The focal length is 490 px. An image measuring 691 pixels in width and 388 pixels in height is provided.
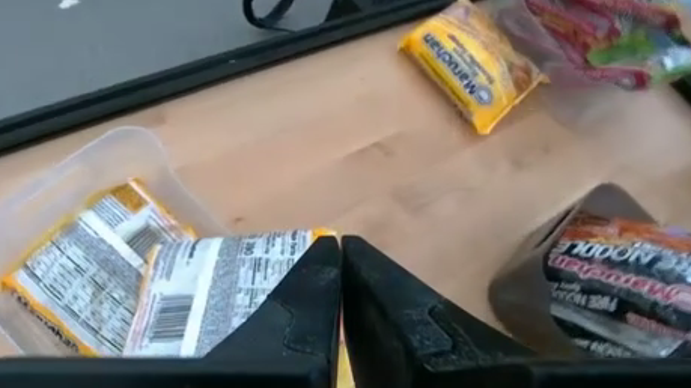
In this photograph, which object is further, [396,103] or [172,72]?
[396,103]

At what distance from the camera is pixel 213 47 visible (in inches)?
57.89

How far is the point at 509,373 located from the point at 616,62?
0.563m

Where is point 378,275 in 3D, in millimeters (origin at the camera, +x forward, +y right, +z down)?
(84, 5, 14)

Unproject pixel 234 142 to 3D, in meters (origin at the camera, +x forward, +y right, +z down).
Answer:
(0.418, -0.098, -0.045)

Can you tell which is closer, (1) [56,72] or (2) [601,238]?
(2) [601,238]

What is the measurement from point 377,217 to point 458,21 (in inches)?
9.78

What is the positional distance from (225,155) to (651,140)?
511mm

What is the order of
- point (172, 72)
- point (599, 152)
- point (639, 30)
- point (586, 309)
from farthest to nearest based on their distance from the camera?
point (599, 152)
point (639, 30)
point (172, 72)
point (586, 309)

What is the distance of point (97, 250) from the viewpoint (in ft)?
1.037

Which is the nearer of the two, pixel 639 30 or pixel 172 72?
pixel 172 72

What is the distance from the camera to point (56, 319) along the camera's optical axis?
30.7 centimetres

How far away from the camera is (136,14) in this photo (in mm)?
1425

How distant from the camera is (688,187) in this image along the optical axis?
601 millimetres

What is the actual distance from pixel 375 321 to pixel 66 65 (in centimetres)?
148.3

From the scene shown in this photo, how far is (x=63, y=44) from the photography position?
4.275 feet

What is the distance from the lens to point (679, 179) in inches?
23.69

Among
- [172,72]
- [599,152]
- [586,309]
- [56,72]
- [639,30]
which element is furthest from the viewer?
[56,72]

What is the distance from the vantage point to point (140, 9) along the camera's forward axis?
1437 mm

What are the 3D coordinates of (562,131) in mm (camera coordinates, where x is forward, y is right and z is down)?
(568, 241, -71)

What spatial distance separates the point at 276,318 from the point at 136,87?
0.374 metres

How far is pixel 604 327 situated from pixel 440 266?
0.128m

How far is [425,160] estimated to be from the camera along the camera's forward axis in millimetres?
484
